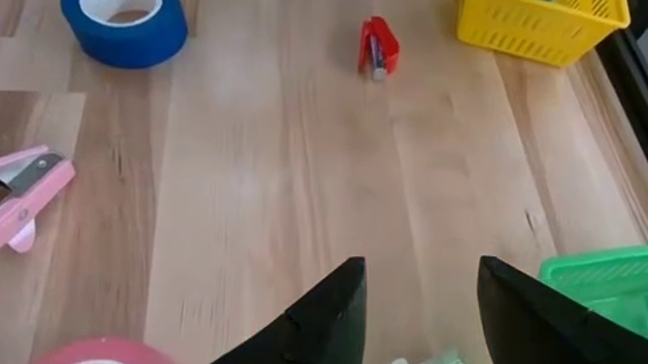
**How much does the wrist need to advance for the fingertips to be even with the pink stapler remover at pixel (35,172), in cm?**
10.1 cm

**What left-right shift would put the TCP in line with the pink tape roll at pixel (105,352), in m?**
0.121 m left

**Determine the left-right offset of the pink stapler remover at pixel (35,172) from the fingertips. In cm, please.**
18.1 cm left

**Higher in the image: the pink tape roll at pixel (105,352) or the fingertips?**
the fingertips

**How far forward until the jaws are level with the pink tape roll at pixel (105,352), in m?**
0.040 m

